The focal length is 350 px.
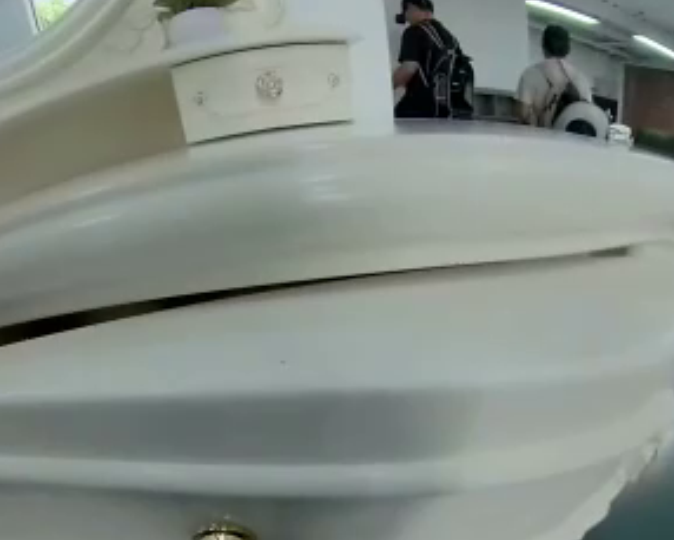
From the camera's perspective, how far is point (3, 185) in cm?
33.9

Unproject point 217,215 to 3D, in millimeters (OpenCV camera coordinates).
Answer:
(-27, -13, 81)

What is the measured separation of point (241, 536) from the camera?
8.1 cm

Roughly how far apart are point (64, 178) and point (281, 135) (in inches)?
10.32

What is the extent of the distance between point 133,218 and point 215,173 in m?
0.023

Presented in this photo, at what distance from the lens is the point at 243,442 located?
8.3 cm

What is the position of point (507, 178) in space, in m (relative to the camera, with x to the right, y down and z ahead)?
(0.044, -0.025, 0.096)

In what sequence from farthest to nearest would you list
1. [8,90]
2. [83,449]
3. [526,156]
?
[8,90] > [526,156] > [83,449]

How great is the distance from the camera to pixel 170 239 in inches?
3.15

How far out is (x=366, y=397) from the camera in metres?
0.089

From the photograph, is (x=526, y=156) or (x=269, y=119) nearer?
(x=526, y=156)

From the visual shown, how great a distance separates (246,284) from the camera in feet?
0.337

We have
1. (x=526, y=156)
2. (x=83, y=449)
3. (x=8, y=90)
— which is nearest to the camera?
(x=83, y=449)

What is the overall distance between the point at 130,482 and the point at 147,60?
0.352 meters

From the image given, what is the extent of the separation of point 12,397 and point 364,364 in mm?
101

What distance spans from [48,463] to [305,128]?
351 mm

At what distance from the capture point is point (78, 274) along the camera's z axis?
0.077m

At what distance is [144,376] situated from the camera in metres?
0.079

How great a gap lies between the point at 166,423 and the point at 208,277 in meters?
0.041

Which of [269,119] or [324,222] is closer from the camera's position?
[324,222]

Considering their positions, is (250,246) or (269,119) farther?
(269,119)

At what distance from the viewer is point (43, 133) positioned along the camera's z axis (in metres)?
0.308

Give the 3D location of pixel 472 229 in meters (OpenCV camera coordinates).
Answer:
(0.034, -0.011, 0.096)
